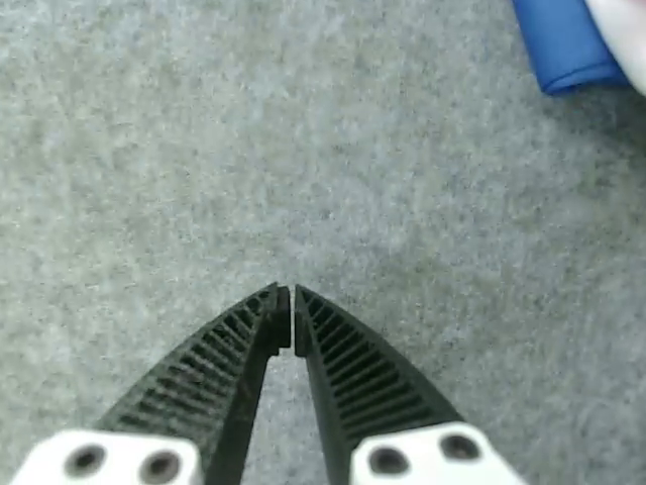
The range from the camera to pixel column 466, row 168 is 13.7 cm.
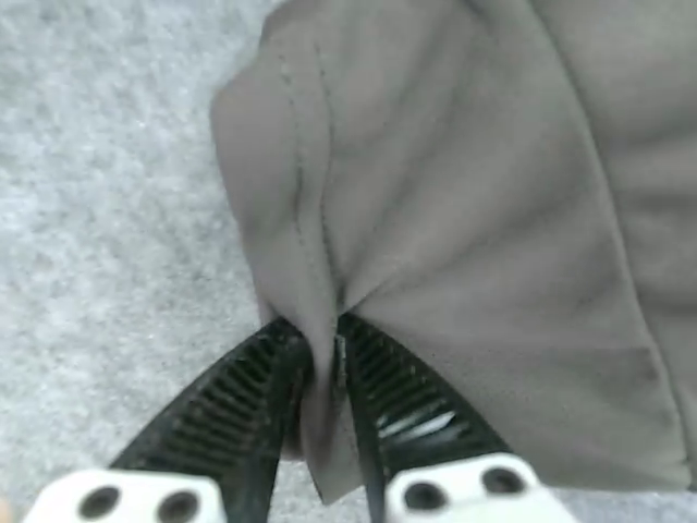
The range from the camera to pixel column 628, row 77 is 8.7 cm.
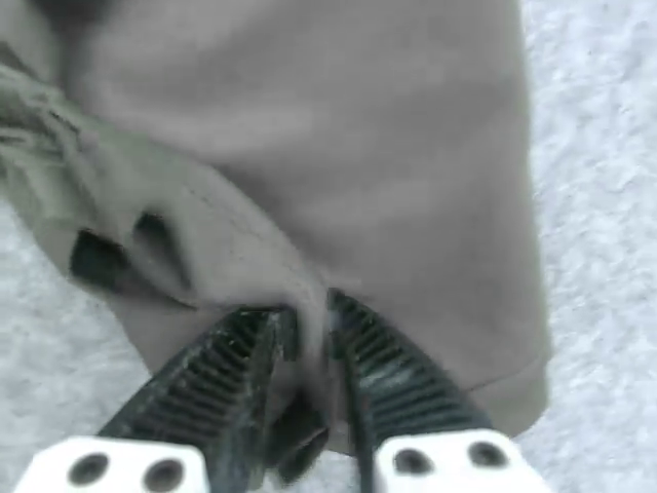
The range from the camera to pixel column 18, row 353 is 14.3 cm.
